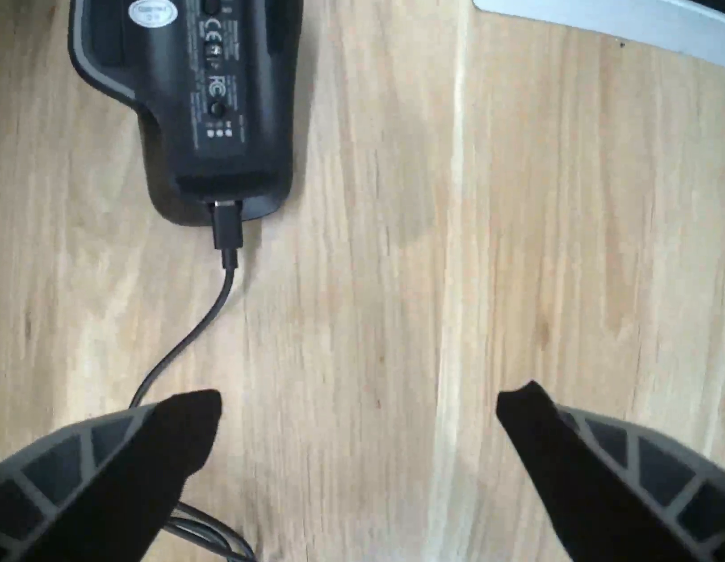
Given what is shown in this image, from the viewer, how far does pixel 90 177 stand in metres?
0.180

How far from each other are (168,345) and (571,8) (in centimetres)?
25.0

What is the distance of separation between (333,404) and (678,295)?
7.33 inches

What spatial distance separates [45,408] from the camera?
18.4 centimetres

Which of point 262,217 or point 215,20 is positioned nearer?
point 215,20

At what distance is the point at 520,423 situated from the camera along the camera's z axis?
9.7cm

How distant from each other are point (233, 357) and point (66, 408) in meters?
0.084

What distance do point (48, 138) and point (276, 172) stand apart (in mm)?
112

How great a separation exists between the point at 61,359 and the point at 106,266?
0.049 meters

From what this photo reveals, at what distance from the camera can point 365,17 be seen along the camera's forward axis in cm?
18.7

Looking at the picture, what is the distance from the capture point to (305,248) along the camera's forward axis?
19.1 centimetres

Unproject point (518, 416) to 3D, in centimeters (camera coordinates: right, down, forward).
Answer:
(3.6, 3.1, 9.8)

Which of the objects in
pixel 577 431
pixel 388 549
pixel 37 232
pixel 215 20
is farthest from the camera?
pixel 388 549

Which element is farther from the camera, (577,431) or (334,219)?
(334,219)

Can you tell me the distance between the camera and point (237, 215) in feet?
0.530

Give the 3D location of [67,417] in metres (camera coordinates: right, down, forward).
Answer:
(-0.137, 0.064, 0.185)

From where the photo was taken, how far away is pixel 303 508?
0.199 metres

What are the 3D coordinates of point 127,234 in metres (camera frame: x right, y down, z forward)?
(-0.103, -0.021, 0.183)

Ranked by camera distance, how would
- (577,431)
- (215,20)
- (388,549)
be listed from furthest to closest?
(388,549)
(215,20)
(577,431)

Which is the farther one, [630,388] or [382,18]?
[630,388]

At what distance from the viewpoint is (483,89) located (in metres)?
0.195

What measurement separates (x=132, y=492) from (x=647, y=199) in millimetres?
242

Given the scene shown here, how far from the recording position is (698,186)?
210mm
